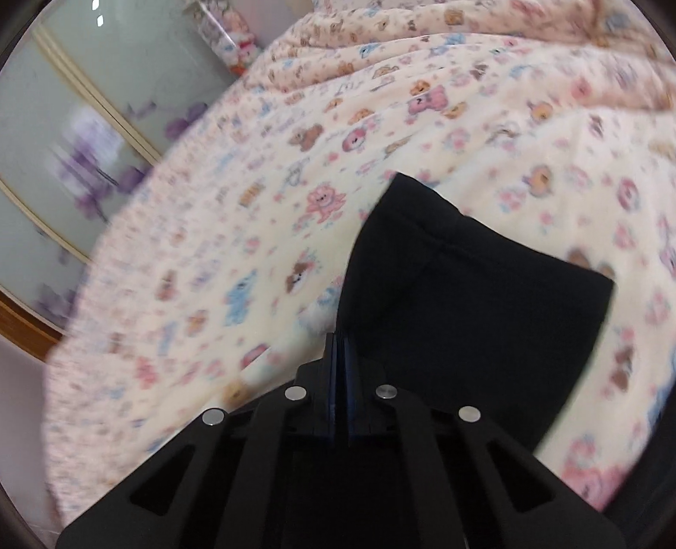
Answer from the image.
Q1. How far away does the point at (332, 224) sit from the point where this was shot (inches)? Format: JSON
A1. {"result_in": 6.9}

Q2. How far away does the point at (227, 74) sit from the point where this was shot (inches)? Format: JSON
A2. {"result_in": 50.5}

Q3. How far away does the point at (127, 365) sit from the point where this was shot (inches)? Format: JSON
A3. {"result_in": 9.9}

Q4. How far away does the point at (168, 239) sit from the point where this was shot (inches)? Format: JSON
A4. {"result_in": 13.3}

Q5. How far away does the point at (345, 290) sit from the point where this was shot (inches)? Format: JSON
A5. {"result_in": 5.5}

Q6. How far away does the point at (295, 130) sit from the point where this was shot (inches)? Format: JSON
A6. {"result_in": 11.2}

